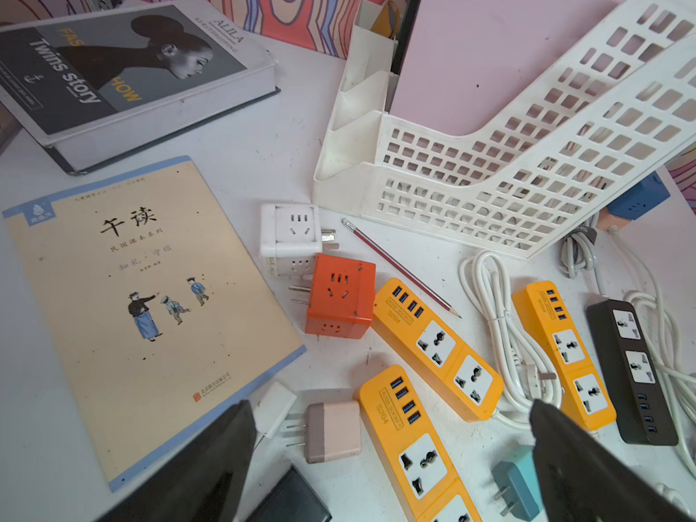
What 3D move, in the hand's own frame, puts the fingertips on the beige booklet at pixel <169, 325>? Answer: 201 millimeters left, then 87 millimeters down, then 150 millimeters forward
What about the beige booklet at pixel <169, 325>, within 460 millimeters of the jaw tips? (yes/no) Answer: yes
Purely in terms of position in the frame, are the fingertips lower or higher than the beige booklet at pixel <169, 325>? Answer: lower
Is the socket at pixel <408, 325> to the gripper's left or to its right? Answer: right
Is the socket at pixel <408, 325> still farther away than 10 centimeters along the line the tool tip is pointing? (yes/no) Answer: yes
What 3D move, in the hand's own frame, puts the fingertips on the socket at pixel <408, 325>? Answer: 21 millimeters right, then 111 millimeters down, then 178 millimeters forward
